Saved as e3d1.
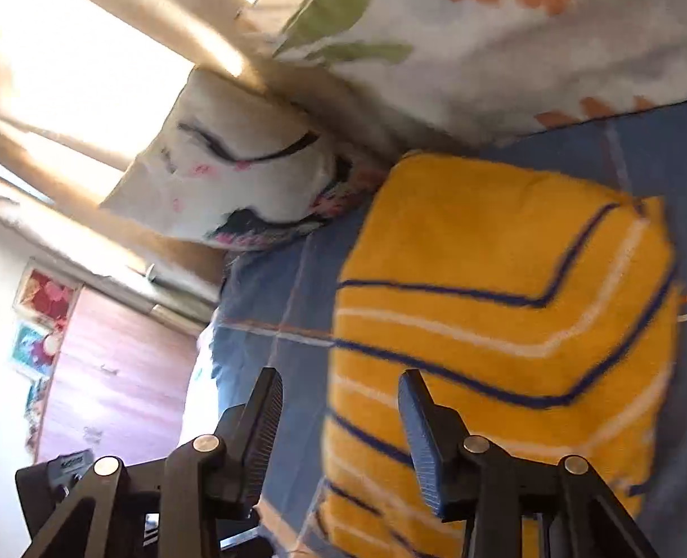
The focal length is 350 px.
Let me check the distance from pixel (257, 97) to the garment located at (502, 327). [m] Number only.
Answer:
0.278
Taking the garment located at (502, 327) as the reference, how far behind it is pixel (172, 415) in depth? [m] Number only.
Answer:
1.523
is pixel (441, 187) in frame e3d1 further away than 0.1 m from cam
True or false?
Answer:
true
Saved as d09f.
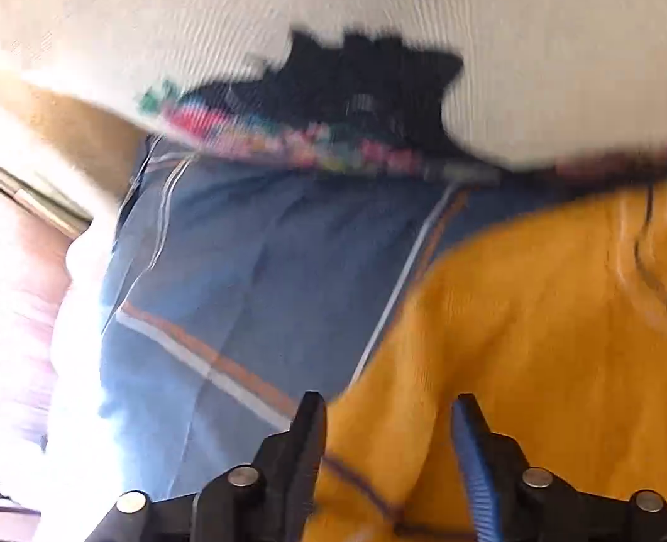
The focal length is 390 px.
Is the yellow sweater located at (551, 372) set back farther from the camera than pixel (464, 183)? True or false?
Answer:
false
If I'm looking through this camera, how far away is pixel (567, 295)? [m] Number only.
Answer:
0.136
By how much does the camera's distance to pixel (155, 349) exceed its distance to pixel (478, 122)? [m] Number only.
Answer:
0.124
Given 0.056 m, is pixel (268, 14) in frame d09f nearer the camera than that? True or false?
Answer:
false
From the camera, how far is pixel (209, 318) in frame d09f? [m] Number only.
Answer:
0.241
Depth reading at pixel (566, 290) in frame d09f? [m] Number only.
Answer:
0.137
